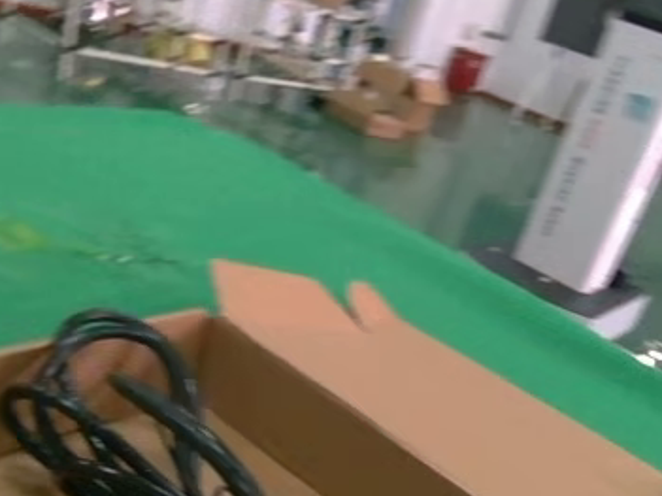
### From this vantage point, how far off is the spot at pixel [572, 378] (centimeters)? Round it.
58 centimeters

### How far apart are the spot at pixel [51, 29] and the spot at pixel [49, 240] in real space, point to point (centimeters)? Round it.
487 centimeters

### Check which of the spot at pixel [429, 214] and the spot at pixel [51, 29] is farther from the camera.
The spot at pixel [51, 29]

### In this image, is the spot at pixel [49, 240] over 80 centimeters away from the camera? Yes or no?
No

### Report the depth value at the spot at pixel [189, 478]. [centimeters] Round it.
31 centimeters

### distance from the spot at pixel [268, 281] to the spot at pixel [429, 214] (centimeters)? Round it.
315 centimeters

